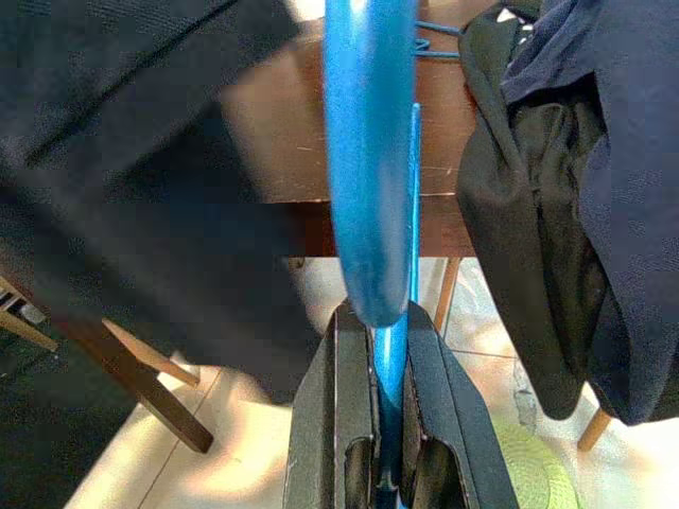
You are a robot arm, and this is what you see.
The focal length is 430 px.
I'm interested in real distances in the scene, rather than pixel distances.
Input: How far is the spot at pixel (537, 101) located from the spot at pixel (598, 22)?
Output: My estimate is 5.9 centimeters.
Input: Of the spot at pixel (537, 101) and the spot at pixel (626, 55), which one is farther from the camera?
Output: I think the spot at pixel (537, 101).
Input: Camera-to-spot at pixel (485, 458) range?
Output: About 6.4 centimeters from the camera.
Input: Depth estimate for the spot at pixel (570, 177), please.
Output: Maybe 27.8 centimeters.
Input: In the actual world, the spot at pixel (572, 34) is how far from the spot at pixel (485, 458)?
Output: About 34.2 centimeters apart.
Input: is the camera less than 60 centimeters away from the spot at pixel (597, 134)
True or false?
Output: true
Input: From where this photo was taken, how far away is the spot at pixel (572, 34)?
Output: About 31.5 centimeters.
